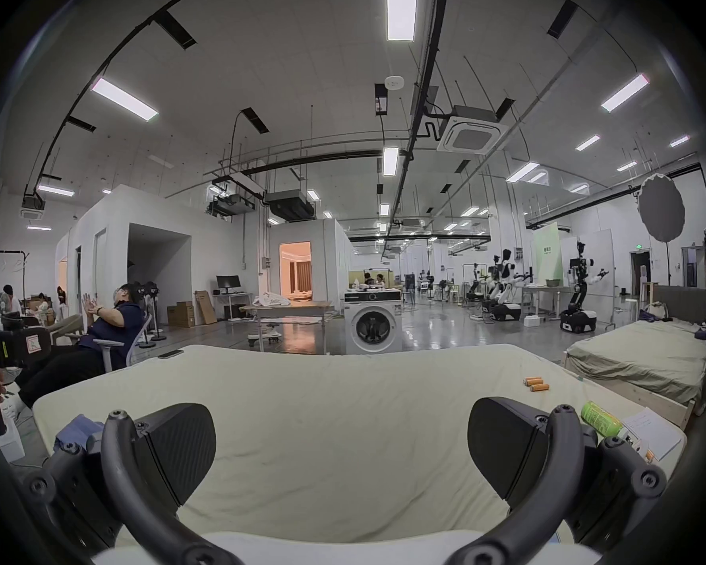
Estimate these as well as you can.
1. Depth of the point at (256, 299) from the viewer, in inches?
94.7 in
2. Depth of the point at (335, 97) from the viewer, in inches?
167.5 in
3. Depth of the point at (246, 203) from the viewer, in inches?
239.0 in
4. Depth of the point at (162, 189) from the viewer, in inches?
234.4 in
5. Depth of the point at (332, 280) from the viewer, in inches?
287.5 in
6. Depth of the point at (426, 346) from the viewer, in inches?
124.5 in
